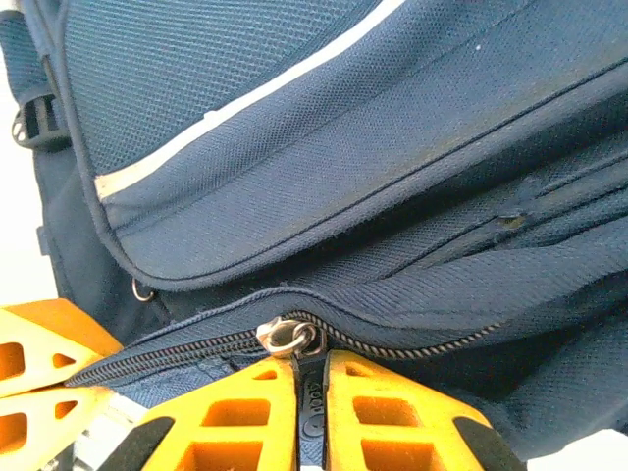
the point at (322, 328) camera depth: 86 millimetres
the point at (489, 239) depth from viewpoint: 86 millimetres
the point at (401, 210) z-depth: 97 millimetres
